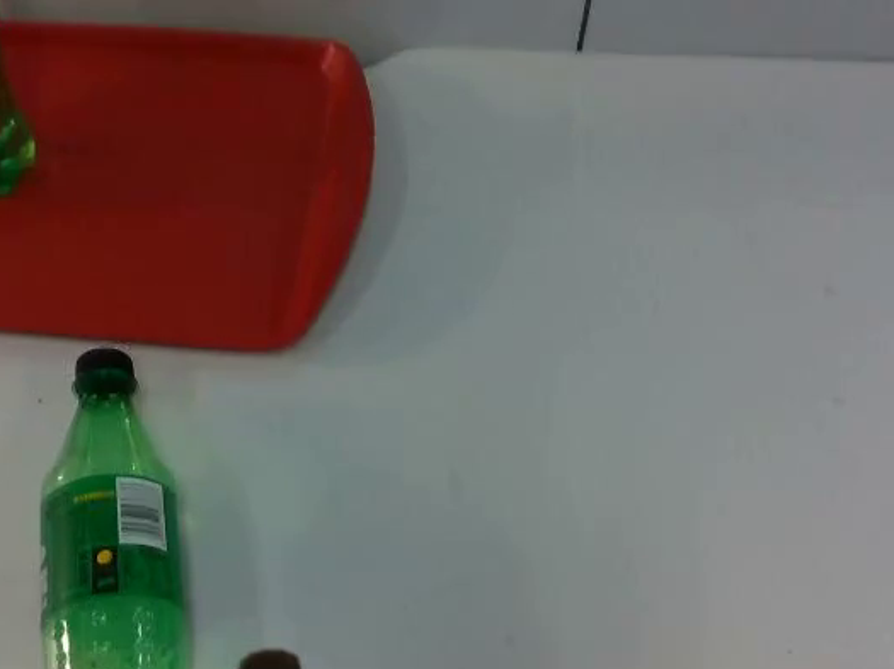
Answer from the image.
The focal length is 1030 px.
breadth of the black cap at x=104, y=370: 28 mm
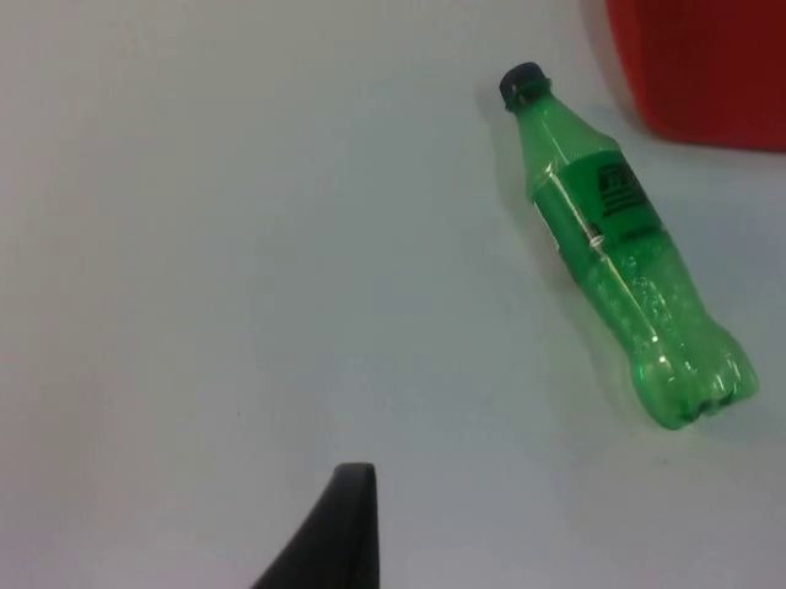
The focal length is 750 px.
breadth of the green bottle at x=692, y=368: 56 mm
